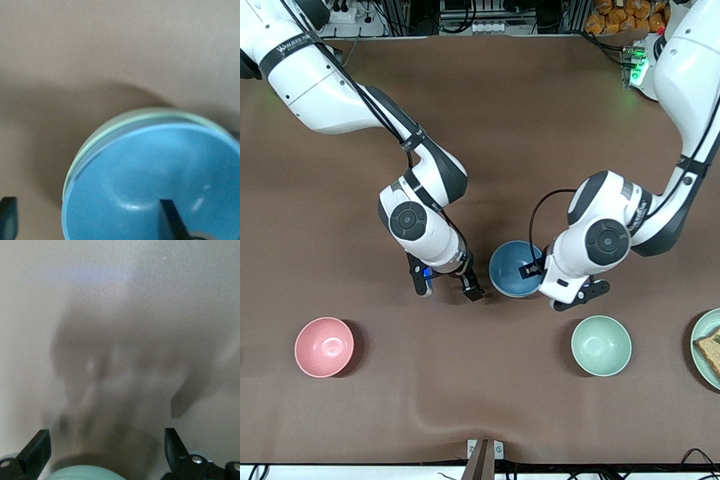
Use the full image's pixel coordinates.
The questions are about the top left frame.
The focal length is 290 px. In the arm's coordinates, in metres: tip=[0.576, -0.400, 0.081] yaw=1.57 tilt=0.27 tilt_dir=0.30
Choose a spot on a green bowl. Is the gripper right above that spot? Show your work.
Green bowl: pixel (162, 116)
Going straight down, the gripper lands at: (85, 163)
Error right in the picture ≈ 0.052 m
Error up in the picture ≈ 0.046 m
Picture right, in the arm's axes = (cos(yaw), sin(yaw)) = (cos(1.57), sin(1.57)) = (0.001, 1.000)
Picture up, in the arm's axes = (-sin(yaw), cos(yaw)) = (-1.000, 0.001)
Move = error right · picture right + error up · picture up = 0.052 · (0.001, 1.000) + 0.046 · (-1.000, 0.001) = (-0.046, 0.052) m
Goal = tip + move = (0.576, -0.400) + (-0.046, 0.052) = (0.530, -0.348) m
Length of the move = √((-0.046)² + 0.052²) = 0.069 m
Lined up (within 0.02 m)? 0.069 ≥ 0.02, so no
